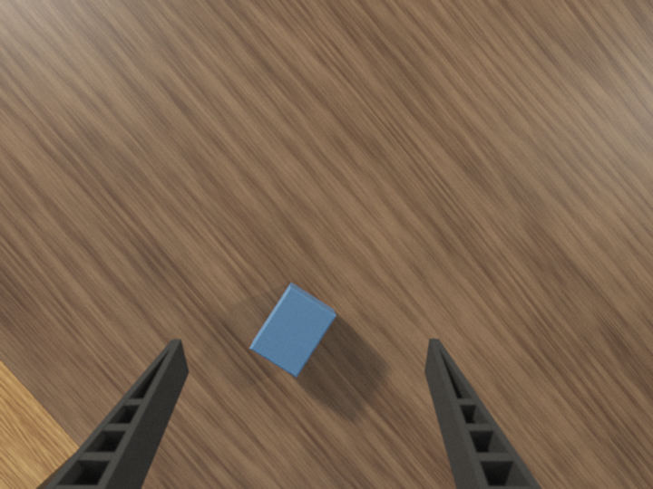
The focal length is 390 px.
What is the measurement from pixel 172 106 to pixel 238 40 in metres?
0.065

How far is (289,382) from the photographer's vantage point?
0.275 meters

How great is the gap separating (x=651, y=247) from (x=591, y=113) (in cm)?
11.1

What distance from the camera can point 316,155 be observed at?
0.276m

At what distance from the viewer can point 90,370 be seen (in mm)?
267

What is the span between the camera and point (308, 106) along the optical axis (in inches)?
10.83

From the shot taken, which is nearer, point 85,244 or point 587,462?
point 85,244

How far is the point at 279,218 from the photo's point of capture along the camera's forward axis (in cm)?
27.4

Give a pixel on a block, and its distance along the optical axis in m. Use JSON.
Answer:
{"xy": [293, 330], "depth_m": 0.249}

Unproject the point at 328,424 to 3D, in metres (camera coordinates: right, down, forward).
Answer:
(0.002, 0.129, 0.277)

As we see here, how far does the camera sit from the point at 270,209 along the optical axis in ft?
0.899

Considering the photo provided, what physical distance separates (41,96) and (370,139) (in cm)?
22.8

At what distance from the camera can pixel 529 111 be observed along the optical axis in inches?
11.21

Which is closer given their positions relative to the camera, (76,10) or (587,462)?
(76,10)

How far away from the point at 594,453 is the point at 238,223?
31.4 cm

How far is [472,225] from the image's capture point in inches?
11.13

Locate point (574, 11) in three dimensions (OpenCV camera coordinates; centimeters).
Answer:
(18.4, -17.3, 28.7)
